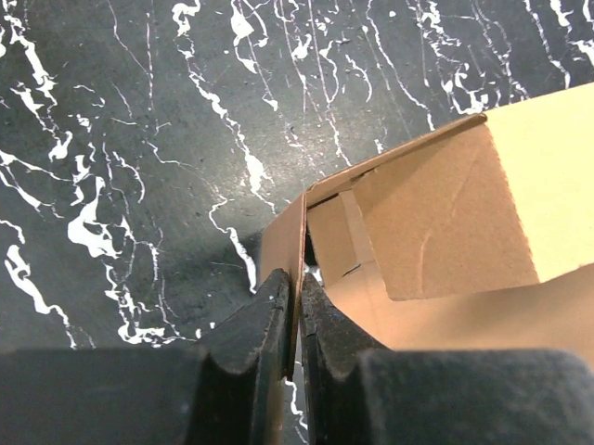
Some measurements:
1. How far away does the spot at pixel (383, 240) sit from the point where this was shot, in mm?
191 millimetres
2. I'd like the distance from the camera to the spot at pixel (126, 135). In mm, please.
288 millimetres
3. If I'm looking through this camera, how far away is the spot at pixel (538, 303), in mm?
336 millimetres
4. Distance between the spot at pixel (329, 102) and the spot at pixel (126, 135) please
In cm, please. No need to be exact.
15 centimetres
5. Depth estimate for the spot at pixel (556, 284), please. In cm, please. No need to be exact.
34 centimetres
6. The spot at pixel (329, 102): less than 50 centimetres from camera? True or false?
true
